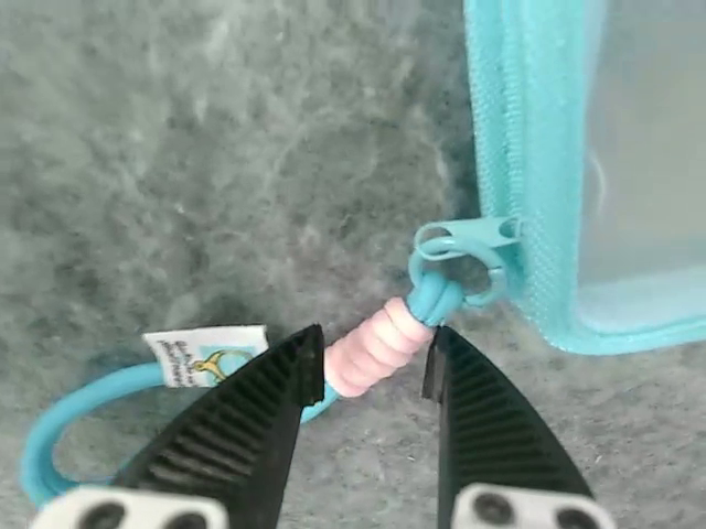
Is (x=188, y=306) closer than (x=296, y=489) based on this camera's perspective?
Yes

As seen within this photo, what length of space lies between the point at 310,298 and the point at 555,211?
0.219 ft

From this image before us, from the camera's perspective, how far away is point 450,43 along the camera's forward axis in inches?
4.24

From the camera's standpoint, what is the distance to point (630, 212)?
0.412 feet

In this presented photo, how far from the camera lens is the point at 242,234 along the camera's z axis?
0.127 metres

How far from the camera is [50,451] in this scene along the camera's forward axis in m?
0.140

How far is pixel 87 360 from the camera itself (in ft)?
0.477

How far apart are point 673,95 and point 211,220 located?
0.112m

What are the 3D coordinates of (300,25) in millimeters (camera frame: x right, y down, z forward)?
(-13, -51, 106)

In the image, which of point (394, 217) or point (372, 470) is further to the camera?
point (372, 470)

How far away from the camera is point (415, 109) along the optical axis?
0.114 m

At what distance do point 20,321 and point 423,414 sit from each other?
0.393ft

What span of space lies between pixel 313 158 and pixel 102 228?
57mm

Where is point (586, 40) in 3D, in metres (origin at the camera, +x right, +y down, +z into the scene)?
(0.048, -0.048, 0.107)

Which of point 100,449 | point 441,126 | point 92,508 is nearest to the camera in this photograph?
point 92,508

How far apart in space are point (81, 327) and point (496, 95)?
0.125m

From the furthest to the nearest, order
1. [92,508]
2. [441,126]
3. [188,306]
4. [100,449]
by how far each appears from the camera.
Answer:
[100,449] → [188,306] → [441,126] → [92,508]

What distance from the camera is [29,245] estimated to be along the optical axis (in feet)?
0.421

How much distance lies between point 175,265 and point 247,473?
0.066 m

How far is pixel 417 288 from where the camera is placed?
0.417 ft

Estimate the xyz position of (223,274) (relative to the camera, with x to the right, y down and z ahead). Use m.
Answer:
(-0.037, 0.003, 0.132)

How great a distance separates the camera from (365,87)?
4.39 inches

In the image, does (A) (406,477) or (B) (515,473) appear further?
(A) (406,477)
